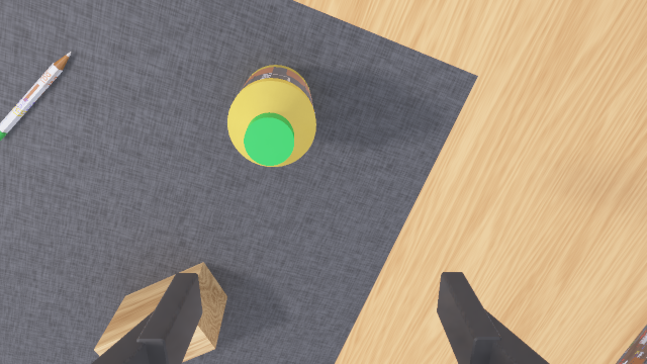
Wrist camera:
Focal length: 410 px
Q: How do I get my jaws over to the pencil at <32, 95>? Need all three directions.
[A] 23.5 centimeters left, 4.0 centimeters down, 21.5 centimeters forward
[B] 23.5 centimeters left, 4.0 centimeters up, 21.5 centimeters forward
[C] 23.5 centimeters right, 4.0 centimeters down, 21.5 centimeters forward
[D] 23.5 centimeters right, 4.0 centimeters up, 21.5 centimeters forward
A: [B]
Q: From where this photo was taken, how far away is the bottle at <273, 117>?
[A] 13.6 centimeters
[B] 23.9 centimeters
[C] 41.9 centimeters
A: [B]
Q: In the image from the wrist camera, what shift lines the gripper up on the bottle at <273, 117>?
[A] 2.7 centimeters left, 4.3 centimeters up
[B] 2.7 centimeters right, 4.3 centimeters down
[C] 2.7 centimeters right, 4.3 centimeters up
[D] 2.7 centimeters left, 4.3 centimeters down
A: [A]
